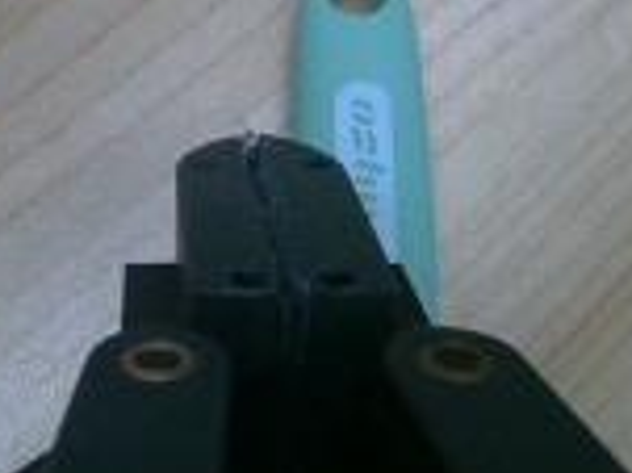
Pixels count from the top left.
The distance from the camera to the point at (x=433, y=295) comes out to 11.0 centimeters.
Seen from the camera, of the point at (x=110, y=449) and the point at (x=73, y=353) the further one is the point at (x=73, y=353).
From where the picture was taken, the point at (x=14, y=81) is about 12.1 centimeters away.
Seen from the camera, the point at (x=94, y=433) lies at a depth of 6.3 centimeters.
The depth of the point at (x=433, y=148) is 12.6 centimeters.
